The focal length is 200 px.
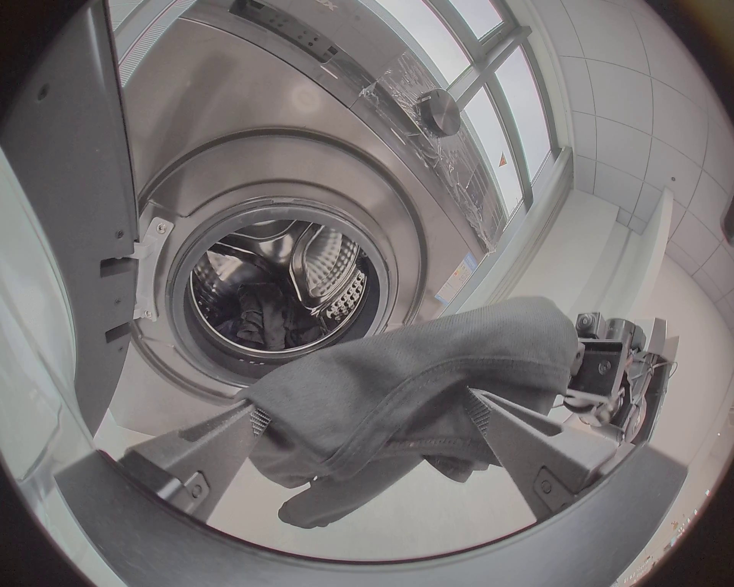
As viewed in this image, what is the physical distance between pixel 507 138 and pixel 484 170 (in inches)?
62.22

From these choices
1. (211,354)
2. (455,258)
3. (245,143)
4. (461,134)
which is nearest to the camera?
(245,143)

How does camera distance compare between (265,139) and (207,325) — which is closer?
(265,139)

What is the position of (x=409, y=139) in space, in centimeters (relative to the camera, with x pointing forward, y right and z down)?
(18.7, 4.8, -17.3)

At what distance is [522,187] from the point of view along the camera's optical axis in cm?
147.4

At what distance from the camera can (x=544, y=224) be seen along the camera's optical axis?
1641mm

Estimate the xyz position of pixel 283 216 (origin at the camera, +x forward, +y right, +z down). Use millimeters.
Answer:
(188, -85, -79)

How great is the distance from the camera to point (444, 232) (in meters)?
0.29

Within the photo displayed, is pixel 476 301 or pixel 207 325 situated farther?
pixel 476 301

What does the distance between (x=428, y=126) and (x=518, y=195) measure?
2.16 m

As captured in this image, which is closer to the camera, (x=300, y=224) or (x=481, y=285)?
(x=300, y=224)

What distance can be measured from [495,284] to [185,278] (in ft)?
6.85

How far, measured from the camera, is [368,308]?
35.4cm

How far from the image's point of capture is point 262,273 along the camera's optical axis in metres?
0.49

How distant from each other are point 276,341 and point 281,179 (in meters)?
0.33

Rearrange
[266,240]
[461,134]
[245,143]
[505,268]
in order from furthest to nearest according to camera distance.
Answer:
[505,268]
[266,240]
[461,134]
[245,143]

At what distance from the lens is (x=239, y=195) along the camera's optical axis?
162 millimetres

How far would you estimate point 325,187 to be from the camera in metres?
0.20

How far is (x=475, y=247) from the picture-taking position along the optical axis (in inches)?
13.84

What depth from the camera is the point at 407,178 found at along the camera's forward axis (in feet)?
0.72

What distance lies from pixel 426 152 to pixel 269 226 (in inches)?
14.88

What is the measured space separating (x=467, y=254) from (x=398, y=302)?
16.2 cm

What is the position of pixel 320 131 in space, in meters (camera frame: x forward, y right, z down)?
(0.156, -0.044, -0.155)
